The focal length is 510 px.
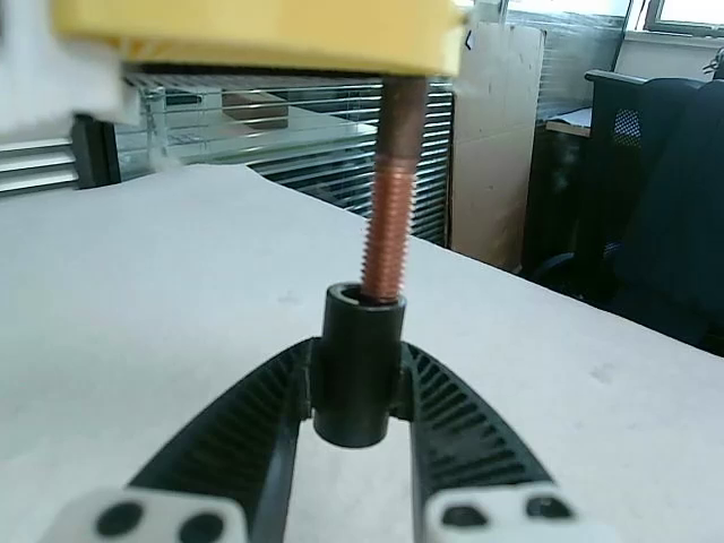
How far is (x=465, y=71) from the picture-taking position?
44.34 inches

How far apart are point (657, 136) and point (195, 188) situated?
53.9 centimetres

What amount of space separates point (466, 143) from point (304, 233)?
75.1 centimetres

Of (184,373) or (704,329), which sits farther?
(704,329)

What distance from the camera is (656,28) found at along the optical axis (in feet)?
7.088

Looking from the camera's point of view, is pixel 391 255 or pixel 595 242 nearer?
pixel 391 255

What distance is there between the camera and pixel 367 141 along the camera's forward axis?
3.553ft

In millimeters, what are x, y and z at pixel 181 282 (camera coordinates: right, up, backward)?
(-167, -9, -444)

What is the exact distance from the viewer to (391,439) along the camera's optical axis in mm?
298

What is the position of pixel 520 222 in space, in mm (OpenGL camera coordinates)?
(457, 154, -1586)

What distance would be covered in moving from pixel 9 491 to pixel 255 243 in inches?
12.77

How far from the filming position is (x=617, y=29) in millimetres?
2061

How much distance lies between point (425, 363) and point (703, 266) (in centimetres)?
41.9

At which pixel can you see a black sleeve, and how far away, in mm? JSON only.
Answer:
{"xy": [359, 363], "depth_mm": 125}

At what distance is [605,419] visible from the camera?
0.332 m

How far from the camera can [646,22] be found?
7.139 ft

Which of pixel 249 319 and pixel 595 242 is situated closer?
pixel 249 319

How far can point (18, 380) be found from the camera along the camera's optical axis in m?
0.313
